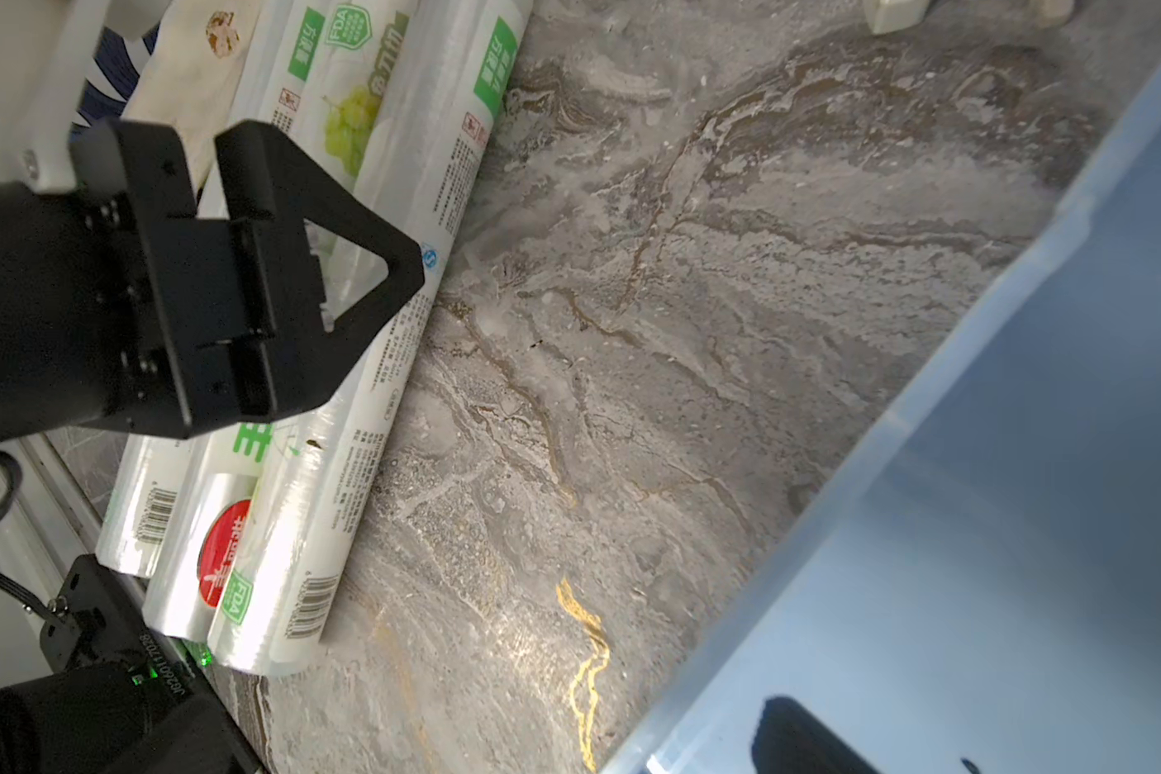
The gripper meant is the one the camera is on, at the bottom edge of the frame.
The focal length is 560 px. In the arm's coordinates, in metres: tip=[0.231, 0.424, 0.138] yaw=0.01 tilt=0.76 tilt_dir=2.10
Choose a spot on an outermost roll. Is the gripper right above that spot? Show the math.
Outermost roll: at (441, 108)
Going straight down, the gripper lands at: (645, 623)
Gap right in the image ≈ -0.073 m
Gap up in the image ≈ 0.199 m
Image right, in the arm's axes = (cos(yaw), sin(yaw)) = (cos(0.01), sin(0.01)) = (1.000, 0.010)
Image up, in the arm's axes = (-sin(yaw), cos(yaw)) = (-0.010, 1.000)
Move = gap right × image right + gap up × image up = -0.073 × (1.000, 0.010) + 0.199 × (-0.010, 1.000) = (-0.075, 0.198) m
New position = tip + move = (0.231, 0.424) + (-0.075, 0.198) = (0.156, 0.622) m
Length of the move = √((-0.075)² + 0.198²) = 0.212 m
Lined up (within 0.02 m)? 0.212 ≥ 0.02, so no
